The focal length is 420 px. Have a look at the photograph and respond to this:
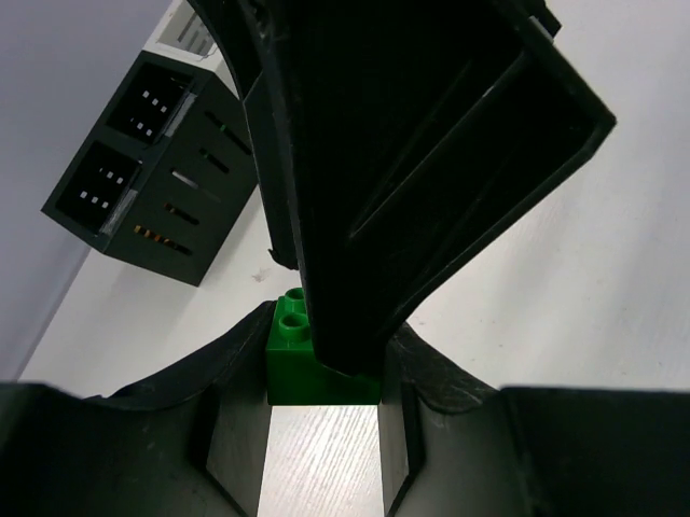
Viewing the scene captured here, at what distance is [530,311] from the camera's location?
34.7cm

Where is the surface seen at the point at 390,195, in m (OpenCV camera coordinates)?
(0.010, -0.014, 0.086)

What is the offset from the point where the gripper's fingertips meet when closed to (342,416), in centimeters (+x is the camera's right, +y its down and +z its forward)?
(0.7, 11.9, 22.8)

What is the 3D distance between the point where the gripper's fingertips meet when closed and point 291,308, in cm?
2.0

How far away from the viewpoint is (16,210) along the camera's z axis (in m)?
0.495

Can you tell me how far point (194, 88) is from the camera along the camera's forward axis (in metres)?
0.372

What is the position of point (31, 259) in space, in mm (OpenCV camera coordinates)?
(-392, -8, 528)

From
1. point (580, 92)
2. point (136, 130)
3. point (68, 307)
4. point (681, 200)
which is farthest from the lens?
point (68, 307)

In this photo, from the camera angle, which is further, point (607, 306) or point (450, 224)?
point (607, 306)

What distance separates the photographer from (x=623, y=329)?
1.052 feet

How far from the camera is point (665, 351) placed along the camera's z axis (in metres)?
0.308

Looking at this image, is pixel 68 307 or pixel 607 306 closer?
pixel 607 306

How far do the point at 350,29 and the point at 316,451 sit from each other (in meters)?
0.371

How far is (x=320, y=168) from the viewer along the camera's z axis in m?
0.080

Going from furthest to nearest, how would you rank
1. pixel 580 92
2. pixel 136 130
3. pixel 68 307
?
pixel 68 307
pixel 136 130
pixel 580 92

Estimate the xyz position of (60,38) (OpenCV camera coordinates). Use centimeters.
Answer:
(-31.5, -25.6, 46.9)

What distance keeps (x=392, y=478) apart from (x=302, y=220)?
0.064 m

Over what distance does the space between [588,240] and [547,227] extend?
0.033 meters

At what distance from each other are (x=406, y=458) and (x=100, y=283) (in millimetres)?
551

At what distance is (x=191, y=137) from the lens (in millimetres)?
381

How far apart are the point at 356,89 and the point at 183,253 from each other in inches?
15.52

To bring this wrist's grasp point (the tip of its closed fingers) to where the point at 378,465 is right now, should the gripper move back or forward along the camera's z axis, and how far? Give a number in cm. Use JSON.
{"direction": "forward", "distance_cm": 20.6}

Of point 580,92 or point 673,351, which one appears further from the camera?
point 673,351

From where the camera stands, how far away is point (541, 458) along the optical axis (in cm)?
3.4

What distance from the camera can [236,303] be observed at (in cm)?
44.9

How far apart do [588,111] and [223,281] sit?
0.427 metres

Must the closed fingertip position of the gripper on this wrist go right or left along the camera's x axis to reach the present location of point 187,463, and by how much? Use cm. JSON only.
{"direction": "left", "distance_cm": 1.8}
